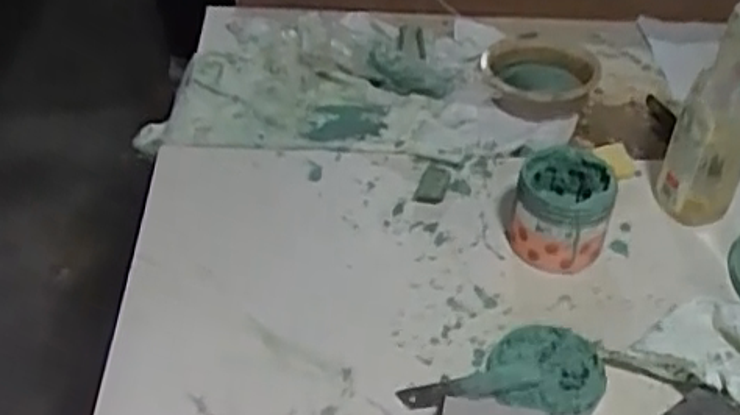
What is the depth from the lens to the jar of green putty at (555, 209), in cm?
72.5
